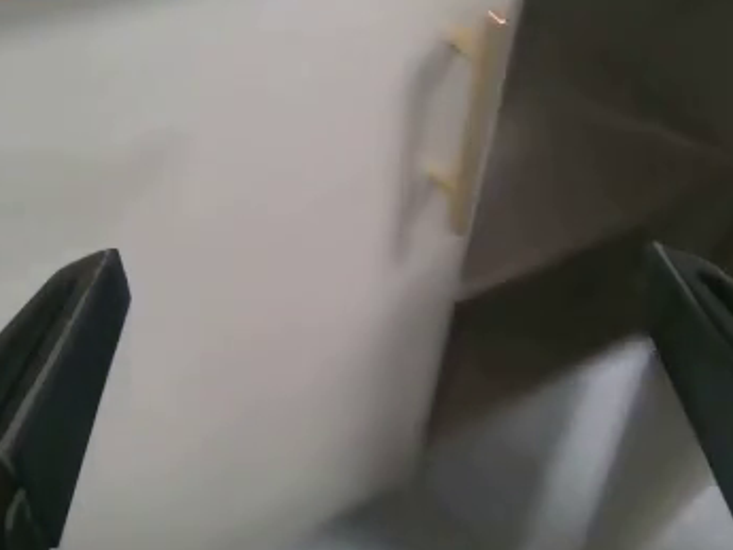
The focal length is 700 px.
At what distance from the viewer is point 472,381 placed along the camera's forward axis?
2.796 feet

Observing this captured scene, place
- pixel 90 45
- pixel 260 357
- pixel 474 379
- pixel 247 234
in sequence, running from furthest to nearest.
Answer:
pixel 474 379 > pixel 260 357 > pixel 247 234 > pixel 90 45

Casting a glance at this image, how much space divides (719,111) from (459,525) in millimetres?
560

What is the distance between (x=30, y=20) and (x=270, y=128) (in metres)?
0.111

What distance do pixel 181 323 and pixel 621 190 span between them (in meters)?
0.494

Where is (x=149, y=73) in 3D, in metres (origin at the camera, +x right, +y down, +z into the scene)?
(-0.079, -0.073, 0.248)

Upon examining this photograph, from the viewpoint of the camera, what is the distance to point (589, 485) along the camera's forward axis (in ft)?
3.025

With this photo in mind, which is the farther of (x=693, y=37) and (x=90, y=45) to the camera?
(x=693, y=37)

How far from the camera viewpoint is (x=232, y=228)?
1.112ft

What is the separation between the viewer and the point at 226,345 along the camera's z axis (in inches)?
16.51

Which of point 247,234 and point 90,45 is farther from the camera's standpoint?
point 247,234

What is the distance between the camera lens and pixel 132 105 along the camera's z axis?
25.4cm

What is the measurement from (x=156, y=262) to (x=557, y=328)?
68.6 centimetres

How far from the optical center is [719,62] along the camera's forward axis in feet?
2.289

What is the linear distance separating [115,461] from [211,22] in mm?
319

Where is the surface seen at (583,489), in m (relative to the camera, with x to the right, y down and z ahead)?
(0.286, 0.285, 0.916)

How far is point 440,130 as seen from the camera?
372mm

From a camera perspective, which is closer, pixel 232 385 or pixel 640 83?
pixel 232 385

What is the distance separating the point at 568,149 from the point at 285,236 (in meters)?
0.454

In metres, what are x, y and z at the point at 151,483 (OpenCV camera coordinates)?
(-0.161, 0.155, 0.501)

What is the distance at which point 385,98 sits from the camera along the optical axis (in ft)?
1.078

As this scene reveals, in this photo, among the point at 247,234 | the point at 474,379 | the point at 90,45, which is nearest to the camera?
the point at 90,45

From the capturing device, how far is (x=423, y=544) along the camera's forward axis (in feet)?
2.785
